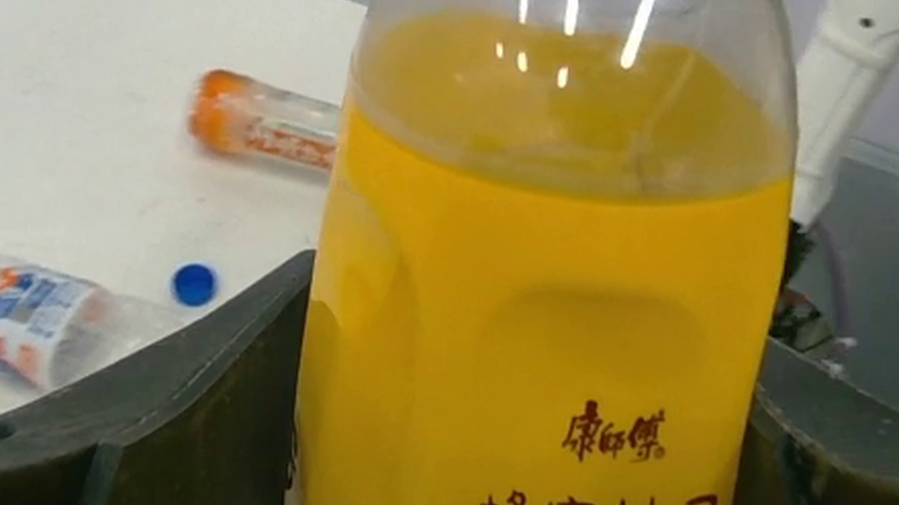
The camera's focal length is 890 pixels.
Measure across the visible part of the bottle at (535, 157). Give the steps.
Physical span ≈ 4.4 cm
Endpoints: (341, 136), (790, 186)
Span in the image = √((790 − 341)² + (186 − 136)²) = 452 px
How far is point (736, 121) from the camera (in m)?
0.081
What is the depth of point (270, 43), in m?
0.856
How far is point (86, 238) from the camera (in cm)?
66.1
